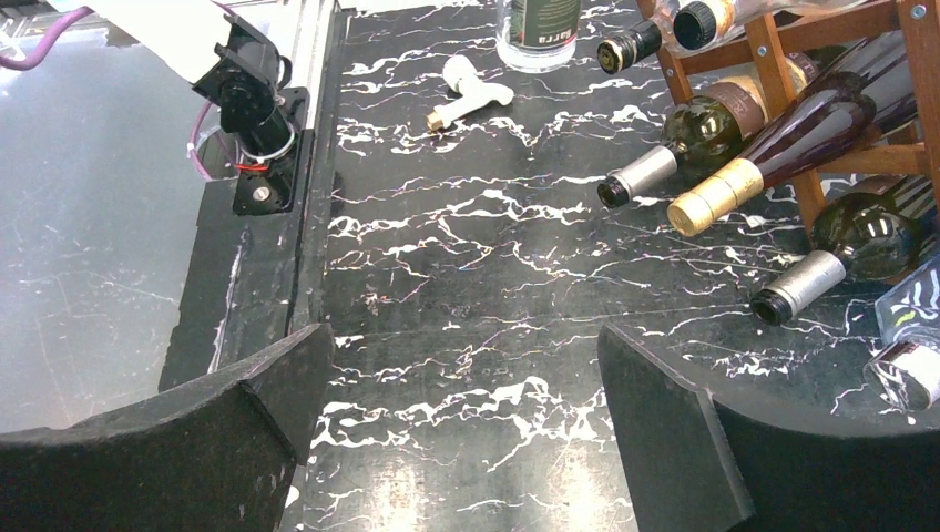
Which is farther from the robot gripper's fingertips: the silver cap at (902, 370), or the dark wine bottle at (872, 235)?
dark wine bottle
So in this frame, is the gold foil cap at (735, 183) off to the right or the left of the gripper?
right
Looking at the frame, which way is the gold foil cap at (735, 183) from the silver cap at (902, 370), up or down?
up
